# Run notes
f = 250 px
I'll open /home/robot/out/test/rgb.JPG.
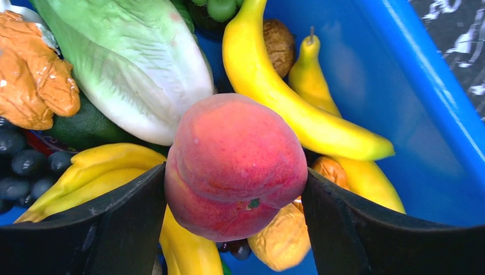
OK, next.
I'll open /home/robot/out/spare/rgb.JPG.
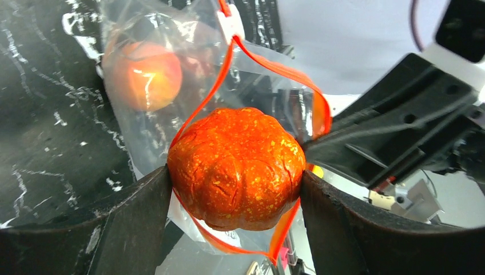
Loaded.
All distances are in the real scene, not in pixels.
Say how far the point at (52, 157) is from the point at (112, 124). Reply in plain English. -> Going straight from the point at (52, 157) to the point at (112, 124) covers 7.2 cm.
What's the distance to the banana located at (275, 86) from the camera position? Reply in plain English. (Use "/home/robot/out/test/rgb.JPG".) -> The banana located at (275, 86) sits 17.3 cm from the camera.
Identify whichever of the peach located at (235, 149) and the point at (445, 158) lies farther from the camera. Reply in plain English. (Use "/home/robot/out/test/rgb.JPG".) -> Depth comparison of the peach located at (235, 149) and the point at (445, 158): the farther is the point at (445, 158).
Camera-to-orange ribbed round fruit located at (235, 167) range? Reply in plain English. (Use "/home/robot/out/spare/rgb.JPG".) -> Looking through the camera, the orange ribbed round fruit located at (235, 167) is about 11.7 cm away.
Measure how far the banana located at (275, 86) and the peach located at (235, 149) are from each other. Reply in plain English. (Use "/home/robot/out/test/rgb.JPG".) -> The real-world distance between the banana located at (275, 86) and the peach located at (235, 149) is approximately 8.8 cm.
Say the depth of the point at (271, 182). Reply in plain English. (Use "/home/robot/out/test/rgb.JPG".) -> Measured from the camera, the point at (271, 182) is 10.5 cm away.
